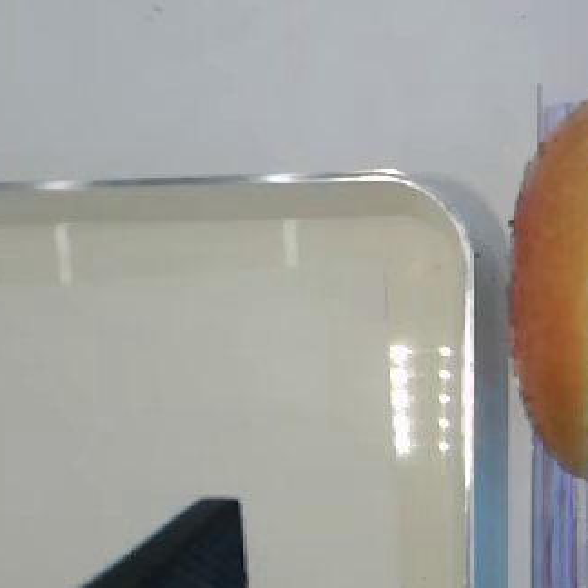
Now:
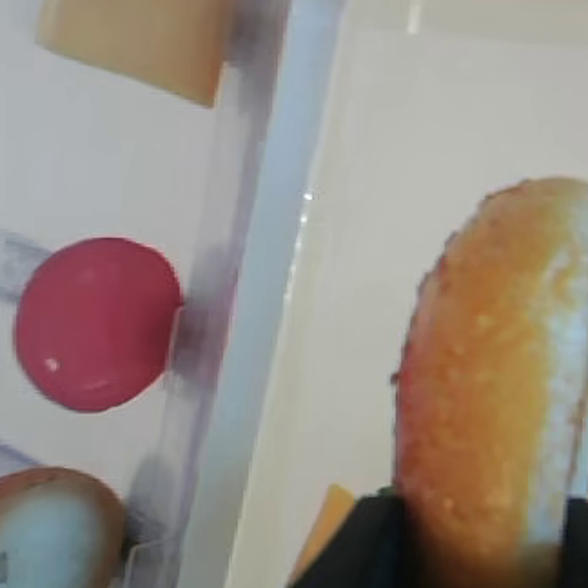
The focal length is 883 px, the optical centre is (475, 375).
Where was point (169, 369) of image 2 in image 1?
out of view
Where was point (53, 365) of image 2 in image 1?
out of view
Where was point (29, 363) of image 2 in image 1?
out of view
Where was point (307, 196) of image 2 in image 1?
out of view
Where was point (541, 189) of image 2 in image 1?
moved
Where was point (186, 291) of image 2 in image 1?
out of view
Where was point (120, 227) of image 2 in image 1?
out of view
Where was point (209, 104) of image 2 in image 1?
out of view
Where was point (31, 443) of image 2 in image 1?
out of view
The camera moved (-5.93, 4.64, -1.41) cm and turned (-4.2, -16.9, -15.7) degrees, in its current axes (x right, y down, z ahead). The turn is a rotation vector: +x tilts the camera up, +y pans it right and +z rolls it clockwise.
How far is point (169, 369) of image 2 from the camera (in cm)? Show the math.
Same point in image 1: out of view, so can't triangulate
Estimated depth ≈ 41.9 cm
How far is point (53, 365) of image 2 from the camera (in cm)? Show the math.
Same point in image 1: out of view, so can't triangulate
Estimated depth ≈ 37.6 cm
